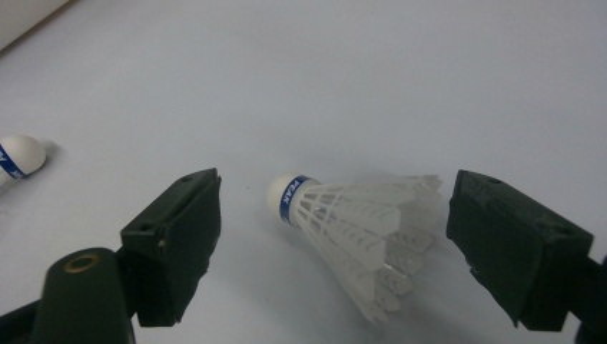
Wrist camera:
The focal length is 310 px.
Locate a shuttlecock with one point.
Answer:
(351, 215)
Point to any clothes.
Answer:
No clothes in view, so I can't say.
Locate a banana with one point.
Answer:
This photo doesn't show any banana.
